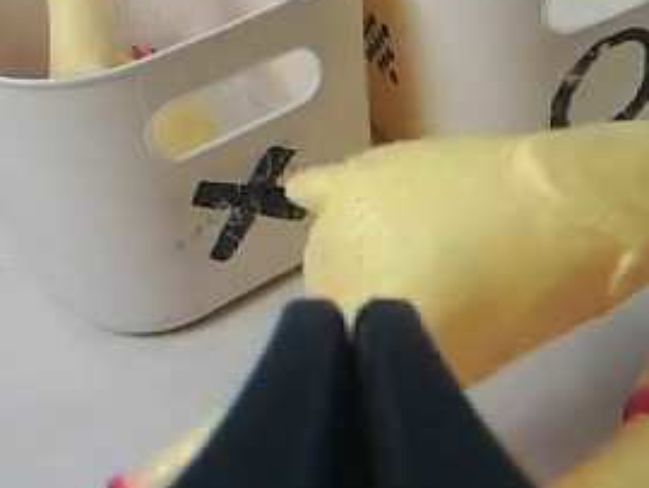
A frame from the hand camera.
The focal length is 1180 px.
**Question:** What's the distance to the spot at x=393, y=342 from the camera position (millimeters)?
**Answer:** ~106 millimeters.

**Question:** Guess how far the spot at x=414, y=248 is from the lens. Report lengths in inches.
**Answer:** ~11.5 inches.

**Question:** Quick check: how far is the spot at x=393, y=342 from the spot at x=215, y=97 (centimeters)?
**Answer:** ~55.8 centimeters.

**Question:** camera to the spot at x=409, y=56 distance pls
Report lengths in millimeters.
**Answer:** ~537 millimeters.

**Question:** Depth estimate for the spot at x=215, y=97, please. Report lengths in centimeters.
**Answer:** ~65.3 centimeters.

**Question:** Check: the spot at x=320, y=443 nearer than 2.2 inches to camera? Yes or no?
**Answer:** No.

